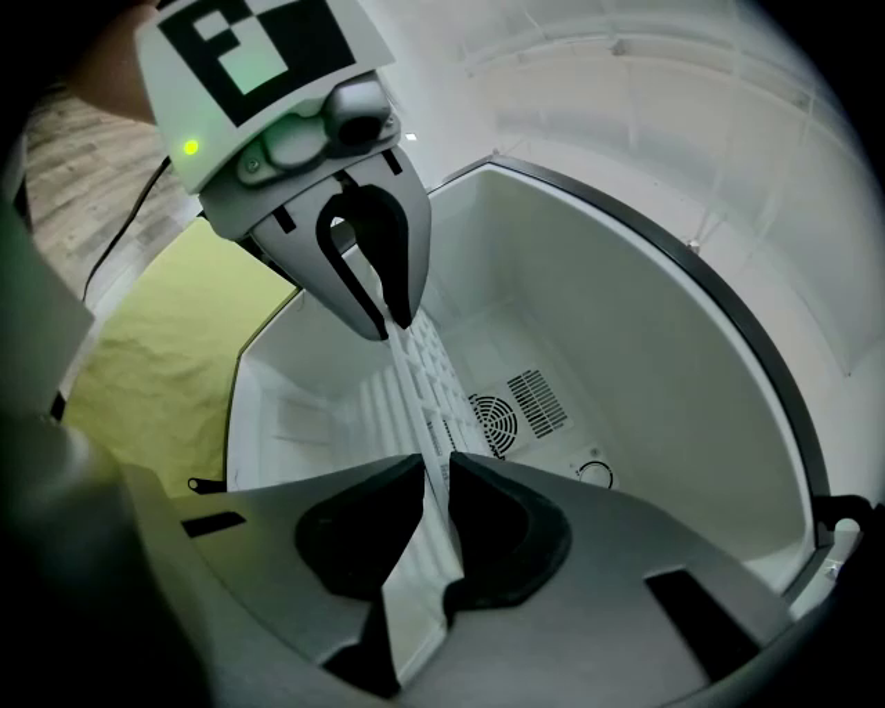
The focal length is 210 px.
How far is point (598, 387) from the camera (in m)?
0.198
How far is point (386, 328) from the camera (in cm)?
13.5
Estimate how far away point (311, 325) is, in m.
0.251
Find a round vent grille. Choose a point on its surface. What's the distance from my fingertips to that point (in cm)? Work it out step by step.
Where the fingertips would meet: pixel (428, 448), depth ≈ 10.7 cm
Round vent grille: pixel (495, 416), depth ≈ 27.0 cm
Forward = object depth - fingertip depth = 27.0 - 10.7 = 16.3 cm
Right of the fingertips ≈ 8.0 cm
Down from the fingertips ≈ 3.7 cm
Straight-line distance = √(forward² + right² + down²) = √(16.3² + 8.0² + 3.7²) = 18.5 cm
